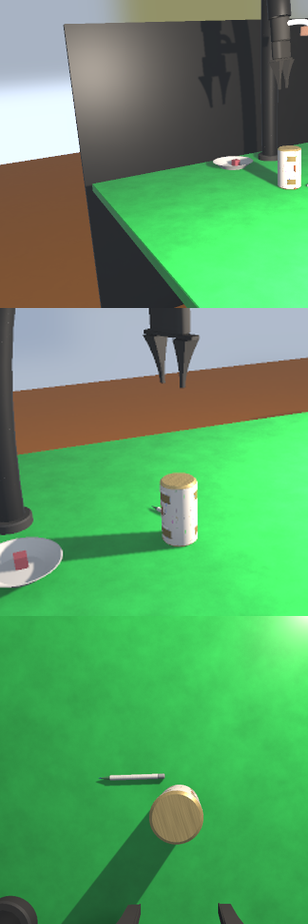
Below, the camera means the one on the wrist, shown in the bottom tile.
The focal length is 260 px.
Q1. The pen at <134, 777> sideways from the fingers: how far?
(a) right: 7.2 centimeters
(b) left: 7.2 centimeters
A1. b

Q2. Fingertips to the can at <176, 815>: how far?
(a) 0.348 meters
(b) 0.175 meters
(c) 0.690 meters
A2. b

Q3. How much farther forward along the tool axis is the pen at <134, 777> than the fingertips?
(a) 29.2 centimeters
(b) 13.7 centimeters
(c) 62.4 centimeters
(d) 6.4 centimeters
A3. a

